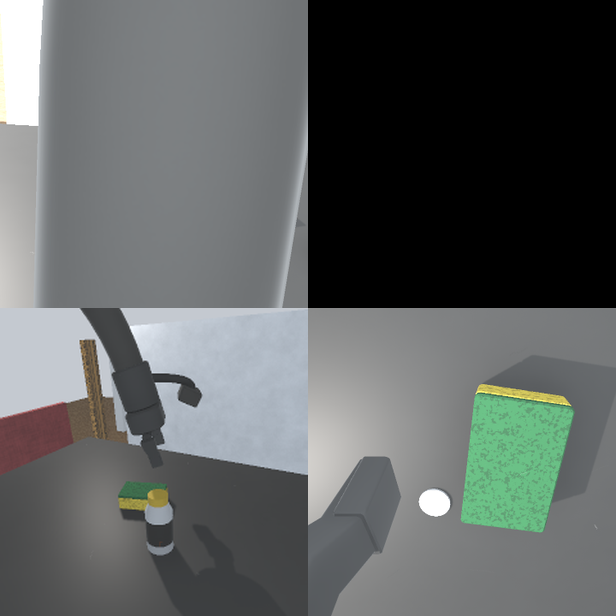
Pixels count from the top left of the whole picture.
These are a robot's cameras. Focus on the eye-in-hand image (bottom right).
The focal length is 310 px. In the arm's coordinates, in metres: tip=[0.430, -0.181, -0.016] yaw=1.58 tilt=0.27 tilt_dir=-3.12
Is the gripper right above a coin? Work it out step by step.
Coin: at (435, 502)
Where the gripper would land: (518, 415)
Offset right in the picture ~ -0.061 m
Offset up in the picture ~ -0.077 m
Picture right, in the arm's axes = (cos(yaw), sin(yaw)) = (cos(1.58), sin(1.58)) = (-0.009, 1.000)
Picture up, in the arm's axes = (-sin(yaw), cos(yaw)) = (-1.000, -0.009)
Move = offset right * picture right + offset up * picture up = -0.061 * (-0.009, 1.000) + (-0.077) * (-1.000, -0.009) = (0.078, -0.060) m
New position = tip + move = (0.430, -0.181) + (0.078, -0.060) = (0.508, -0.241) m
Distance to move = sqrt(0.078**2 + (-0.060)**2) = 0.098 m
Lined up (within 0.02 m)? 0.098 >= 0.02, so no
